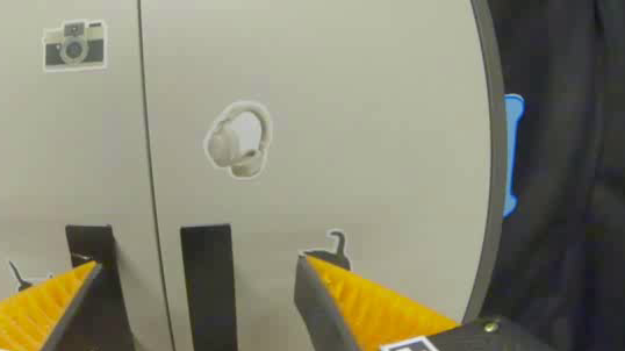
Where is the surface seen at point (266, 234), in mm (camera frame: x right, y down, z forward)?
(-26, 41, 224)

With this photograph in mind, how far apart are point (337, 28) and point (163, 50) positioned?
0.109 m

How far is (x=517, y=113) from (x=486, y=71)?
443 millimetres

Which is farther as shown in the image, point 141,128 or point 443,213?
point 443,213

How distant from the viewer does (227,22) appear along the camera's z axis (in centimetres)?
19.9

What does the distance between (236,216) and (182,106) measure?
0.081 m

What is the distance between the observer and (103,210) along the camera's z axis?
7.84 inches

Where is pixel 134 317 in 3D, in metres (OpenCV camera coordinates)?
(-0.109, 0.115, 0.215)

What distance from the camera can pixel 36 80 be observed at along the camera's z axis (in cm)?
17.6

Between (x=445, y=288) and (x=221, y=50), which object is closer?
(x=221, y=50)

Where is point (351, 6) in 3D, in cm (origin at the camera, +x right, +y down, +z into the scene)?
(3.1, -11.7, 21.3)

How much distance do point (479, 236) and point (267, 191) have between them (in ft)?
0.544

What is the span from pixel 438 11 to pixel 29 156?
11.58 inches

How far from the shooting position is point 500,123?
0.246 meters

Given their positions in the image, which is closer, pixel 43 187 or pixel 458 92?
pixel 43 187

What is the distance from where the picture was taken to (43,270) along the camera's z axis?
19.6 centimetres

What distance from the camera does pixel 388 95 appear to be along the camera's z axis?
22.7 centimetres

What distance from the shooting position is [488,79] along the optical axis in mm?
238

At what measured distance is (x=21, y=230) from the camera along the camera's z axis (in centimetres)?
18.8

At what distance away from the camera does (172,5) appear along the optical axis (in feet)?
0.620

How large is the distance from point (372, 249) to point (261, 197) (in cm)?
8.4
